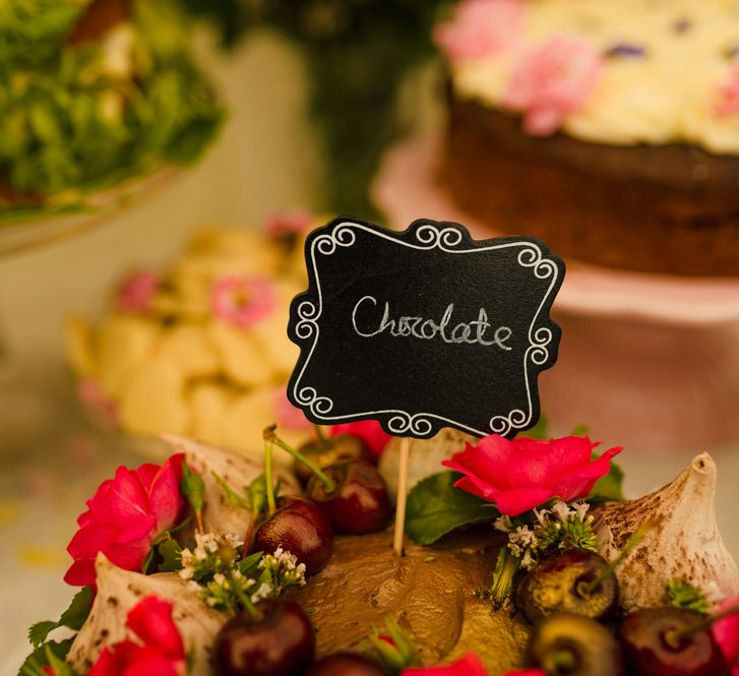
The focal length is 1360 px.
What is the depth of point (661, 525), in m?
0.343
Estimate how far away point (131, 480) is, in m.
0.364
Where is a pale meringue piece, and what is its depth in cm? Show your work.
Pixel: (127, 598)
Edge pixels: (90, 612), (225, 620)
Size in pixels = √((225 − 90)² + (620 − 612)²) = 135 px
True size ≈ 3.3 cm
Depth = focal length × true size / size in pixels = 1360 × 3.3 / 135 = 33.2 cm
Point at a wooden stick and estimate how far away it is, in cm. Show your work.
Pixel: (402, 496)
Edge pixels: (397, 554), (406, 437)
Size in pixels = √((406 − 397)² + (554 − 437)²) = 117 px
True size ≈ 3.2 cm
Depth = focal length × true size / size in pixels = 1360 × 3.2 / 117 = 37.2 cm
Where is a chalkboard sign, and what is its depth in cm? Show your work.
Pixel: (424, 328)
Edge pixels: (290, 326), (558, 328)
Size in pixels = √((558 − 290)² + (328 − 326)²) = 268 px
True size ≈ 7.0 cm
Depth = focal length × true size / size in pixels = 1360 × 7.0 / 268 = 35.5 cm
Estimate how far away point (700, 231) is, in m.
0.549
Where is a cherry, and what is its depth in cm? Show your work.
Pixel: (569, 587)
Edge pixels: (516, 594), (617, 582)
Size in pixels = √((617 − 516)² + (594 − 582)²) = 102 px
True size ≈ 2.5 cm
Depth = focal length × true size / size in pixels = 1360 × 2.5 / 102 = 33.3 cm
